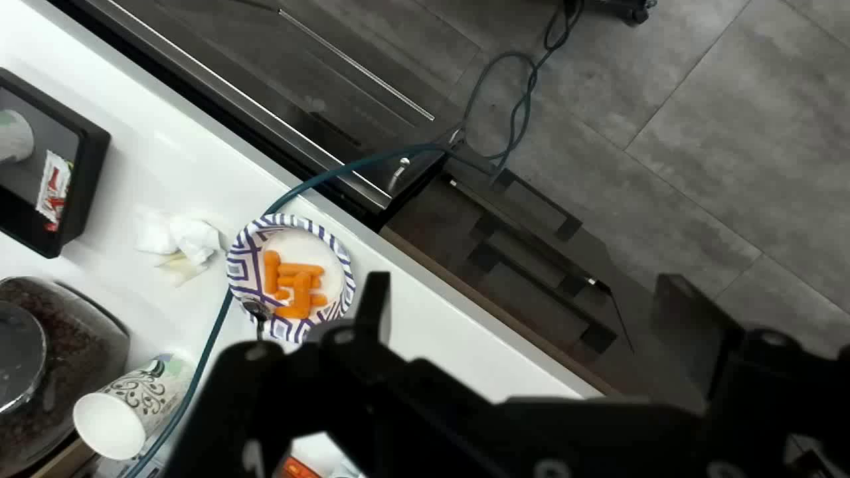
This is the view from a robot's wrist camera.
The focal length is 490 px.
**Find the depth of the patterned bowl.**
54.8 centimetres.

**For my lab report, what is the width of the paper cup near <122, 412>?**
7.6 centimetres.

**Length of the straight line joining the patterned bowl near <284, 233> and the black tray near <66, 133>?**
26.3 centimetres.

